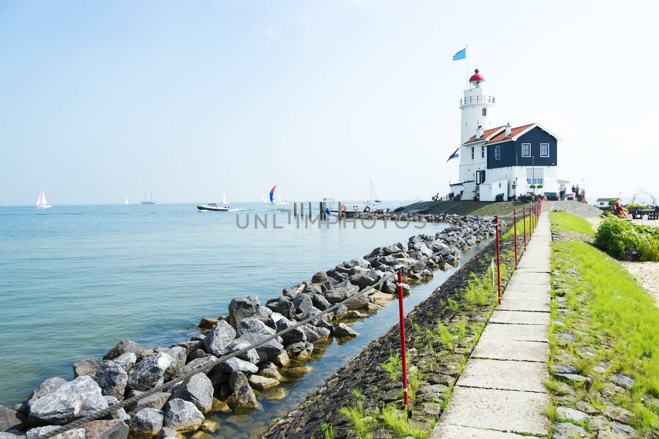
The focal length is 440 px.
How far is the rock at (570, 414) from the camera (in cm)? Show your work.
Opposite edges: (555, 412), (588, 417)
Actual size ~ 31.2 cm
Size in pixels = sqrt((588 - 555)**2 + (417 - 412)**2) = 33 px
Depth = focal length * actual size / size in pixels = 440 * 31.2 / 33 = 416.0 cm
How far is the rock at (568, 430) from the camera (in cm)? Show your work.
Opposite edges: (553, 430), (584, 430)
Actual size ~ 27.3 cm
Size in pixels = 584 - 553 = 31 px
Depth = focal length * actual size / size in pixels = 440 * 27.3 / 31 = 387.5 cm
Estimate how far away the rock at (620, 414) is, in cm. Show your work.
Opposite edges: (603, 410), (631, 419)
Actual size ~ 27.8 cm
Size in pixels = sqrt((631 - 603)**2 + (419 - 410)**2) = 29 px
Depth = focal length * actual size / size in pixels = 440 * 27.8 / 29 = 421.8 cm
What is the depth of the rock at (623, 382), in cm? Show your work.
Opposite edges: (610, 377), (633, 384)
Actual size ~ 26.1 cm
Size in pixels = sqrt((633 - 610)**2 + (384 - 377)**2) = 24 px
Depth = focal length * actual size / size in pixels = 440 * 26.1 / 24 = 478.5 cm
